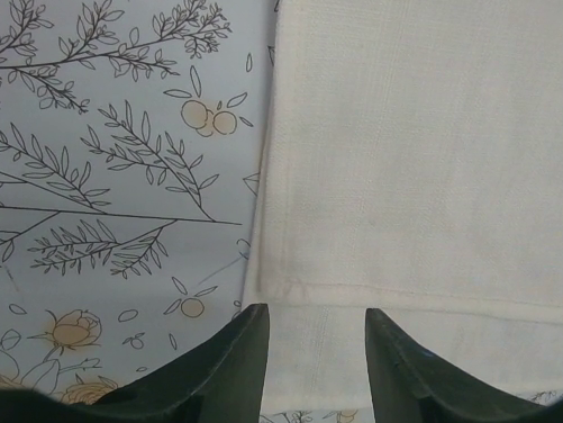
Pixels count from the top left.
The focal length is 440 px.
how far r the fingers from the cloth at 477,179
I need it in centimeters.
9.5 cm
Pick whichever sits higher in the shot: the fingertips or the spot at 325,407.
the fingertips
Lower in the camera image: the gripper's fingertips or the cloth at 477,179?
the gripper's fingertips
